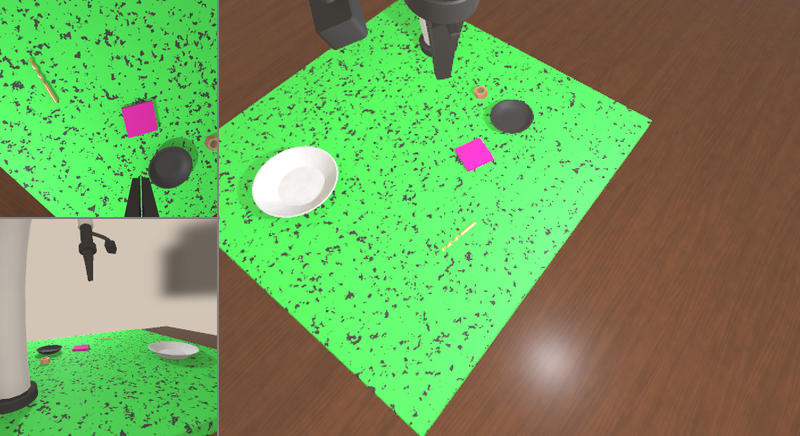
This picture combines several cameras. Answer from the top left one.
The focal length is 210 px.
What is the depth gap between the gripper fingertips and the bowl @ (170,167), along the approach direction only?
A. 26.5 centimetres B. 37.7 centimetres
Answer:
A. 26.5 centimetres
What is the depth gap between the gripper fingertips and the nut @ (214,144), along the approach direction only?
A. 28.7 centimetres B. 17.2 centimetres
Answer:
A. 28.7 centimetres
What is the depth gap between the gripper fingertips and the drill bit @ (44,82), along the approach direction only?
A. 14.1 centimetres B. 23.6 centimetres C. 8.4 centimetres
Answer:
B. 23.6 centimetres
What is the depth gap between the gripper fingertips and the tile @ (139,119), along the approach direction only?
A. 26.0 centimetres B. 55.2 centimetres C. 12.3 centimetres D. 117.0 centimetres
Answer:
A. 26.0 centimetres
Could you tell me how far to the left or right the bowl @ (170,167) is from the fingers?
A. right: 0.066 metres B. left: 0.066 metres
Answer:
A. right: 0.066 metres
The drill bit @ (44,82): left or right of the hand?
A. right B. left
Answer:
B. left
